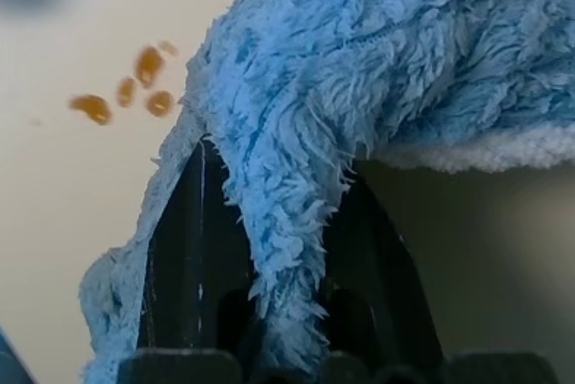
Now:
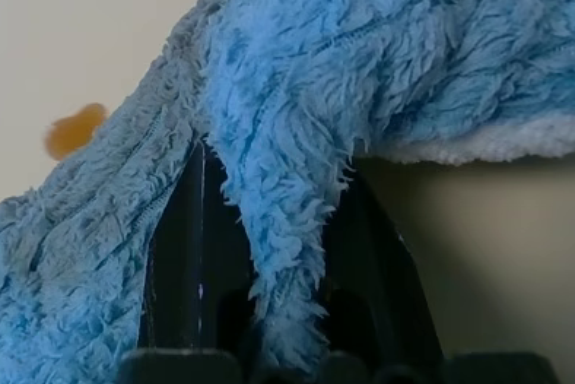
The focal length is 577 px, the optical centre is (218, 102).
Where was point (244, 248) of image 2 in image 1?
on the gripper
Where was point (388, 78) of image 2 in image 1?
moved
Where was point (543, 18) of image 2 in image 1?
moved
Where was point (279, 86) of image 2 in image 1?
moved
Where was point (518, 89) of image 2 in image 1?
moved
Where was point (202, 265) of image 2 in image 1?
on the gripper
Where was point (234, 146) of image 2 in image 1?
moved
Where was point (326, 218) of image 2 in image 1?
on the gripper
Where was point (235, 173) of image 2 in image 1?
moved
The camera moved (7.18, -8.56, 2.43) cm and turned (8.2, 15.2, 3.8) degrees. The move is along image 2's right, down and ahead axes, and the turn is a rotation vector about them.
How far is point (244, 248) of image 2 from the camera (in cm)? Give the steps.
Match in image 1: it moves with the camera, so can't triangulate
Depth ≈ 8.7 cm
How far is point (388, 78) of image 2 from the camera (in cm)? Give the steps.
Match in image 1: it moved, so can't triangulate
Depth ≈ 9.8 cm
